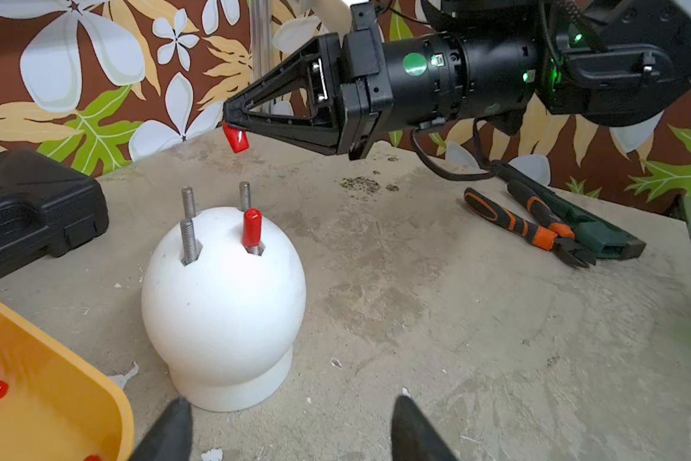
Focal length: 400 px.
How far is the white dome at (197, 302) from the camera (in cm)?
26.6
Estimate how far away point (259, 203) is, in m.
0.529
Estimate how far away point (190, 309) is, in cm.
24.9
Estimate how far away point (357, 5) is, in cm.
23.4
